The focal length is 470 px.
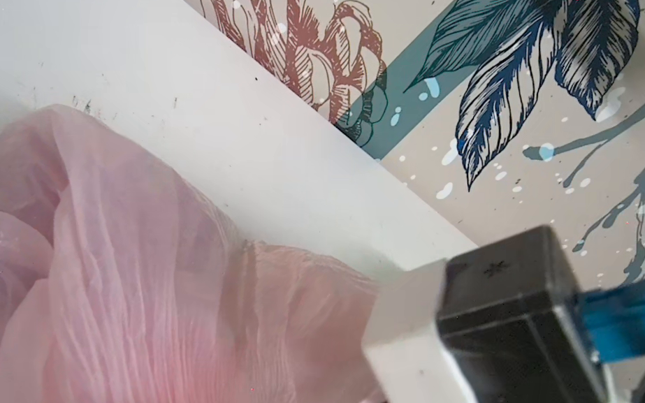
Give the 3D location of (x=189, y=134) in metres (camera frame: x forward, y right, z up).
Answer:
(0.404, -0.116, 0.052)

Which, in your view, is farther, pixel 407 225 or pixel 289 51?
pixel 407 225

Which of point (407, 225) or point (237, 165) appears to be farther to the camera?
point (407, 225)

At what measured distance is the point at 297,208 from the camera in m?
0.466

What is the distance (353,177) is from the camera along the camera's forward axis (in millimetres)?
587

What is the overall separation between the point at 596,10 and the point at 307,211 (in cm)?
37.6

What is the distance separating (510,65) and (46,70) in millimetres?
506

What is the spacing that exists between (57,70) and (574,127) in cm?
61.5

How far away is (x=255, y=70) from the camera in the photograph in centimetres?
54.7

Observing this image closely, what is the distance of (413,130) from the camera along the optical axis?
2.169ft

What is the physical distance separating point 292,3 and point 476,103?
10.20 inches

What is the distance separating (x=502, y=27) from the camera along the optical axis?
0.588 meters

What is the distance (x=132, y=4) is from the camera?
442 mm

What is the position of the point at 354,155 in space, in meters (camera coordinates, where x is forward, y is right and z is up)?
(0.621, 0.036, 0.050)

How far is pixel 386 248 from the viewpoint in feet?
1.836

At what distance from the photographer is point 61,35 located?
1.165 feet

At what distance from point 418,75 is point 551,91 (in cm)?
16.5

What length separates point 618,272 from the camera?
86.3 cm

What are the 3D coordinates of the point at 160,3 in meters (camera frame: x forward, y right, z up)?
(0.477, -0.162, 0.178)

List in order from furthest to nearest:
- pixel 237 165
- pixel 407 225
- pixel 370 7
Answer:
pixel 407 225 > pixel 370 7 > pixel 237 165

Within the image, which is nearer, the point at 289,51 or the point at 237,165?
the point at 237,165

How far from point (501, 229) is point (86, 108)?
0.646 metres

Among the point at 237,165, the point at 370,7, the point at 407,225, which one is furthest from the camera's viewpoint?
the point at 407,225
